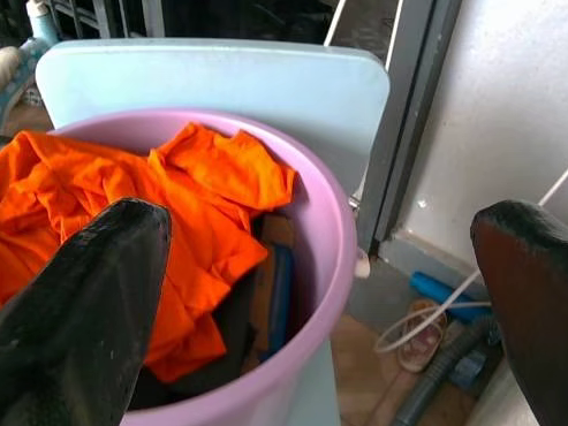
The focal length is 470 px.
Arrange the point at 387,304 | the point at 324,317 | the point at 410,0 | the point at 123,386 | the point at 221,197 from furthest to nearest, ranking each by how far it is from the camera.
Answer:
the point at 387,304, the point at 410,0, the point at 221,197, the point at 324,317, the point at 123,386

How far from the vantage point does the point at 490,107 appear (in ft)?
2.606

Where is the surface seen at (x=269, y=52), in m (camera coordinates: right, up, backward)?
(-0.015, 0.163, -0.465)

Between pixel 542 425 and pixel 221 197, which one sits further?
pixel 221 197

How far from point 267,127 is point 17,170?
22.5cm

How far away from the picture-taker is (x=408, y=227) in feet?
3.361

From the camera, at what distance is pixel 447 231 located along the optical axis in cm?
96.7

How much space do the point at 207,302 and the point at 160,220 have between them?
293 mm

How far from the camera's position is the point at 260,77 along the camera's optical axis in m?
0.477

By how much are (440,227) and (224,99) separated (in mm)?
641

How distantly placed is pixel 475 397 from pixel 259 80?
0.732 meters

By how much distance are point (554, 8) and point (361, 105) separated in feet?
1.334

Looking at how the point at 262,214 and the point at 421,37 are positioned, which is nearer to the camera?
the point at 262,214

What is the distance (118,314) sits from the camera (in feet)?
0.241

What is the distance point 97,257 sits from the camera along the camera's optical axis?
0.236 feet

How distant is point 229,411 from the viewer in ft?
0.875

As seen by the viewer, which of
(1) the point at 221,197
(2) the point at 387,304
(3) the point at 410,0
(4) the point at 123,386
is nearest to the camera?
(4) the point at 123,386

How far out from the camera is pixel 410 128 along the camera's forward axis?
85.5cm

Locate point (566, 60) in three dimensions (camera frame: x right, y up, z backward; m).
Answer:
(0.429, 0.232, -0.692)

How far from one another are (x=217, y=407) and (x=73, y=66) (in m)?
0.373

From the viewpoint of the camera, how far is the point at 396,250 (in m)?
1.048

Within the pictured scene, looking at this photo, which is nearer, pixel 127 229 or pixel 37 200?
pixel 127 229

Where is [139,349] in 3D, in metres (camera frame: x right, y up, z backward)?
(-0.026, -0.025, -0.086)
